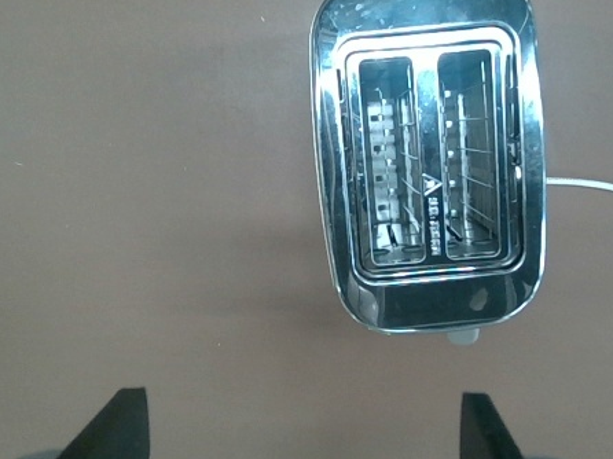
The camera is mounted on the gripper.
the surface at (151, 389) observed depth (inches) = 24
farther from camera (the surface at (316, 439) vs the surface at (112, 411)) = surface at (316, 439)
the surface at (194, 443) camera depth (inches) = 24
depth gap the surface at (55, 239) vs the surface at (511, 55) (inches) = 10
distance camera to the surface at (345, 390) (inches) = 23
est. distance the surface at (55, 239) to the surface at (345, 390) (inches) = 14
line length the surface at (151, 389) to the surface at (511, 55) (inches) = 20
